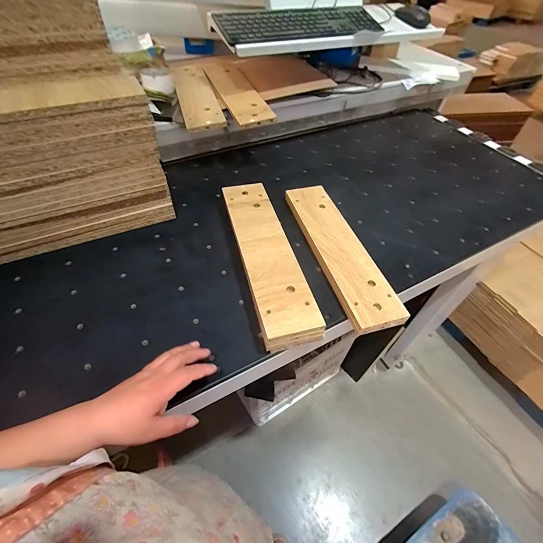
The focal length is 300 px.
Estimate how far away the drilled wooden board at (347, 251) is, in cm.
60.1
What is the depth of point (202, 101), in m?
0.766
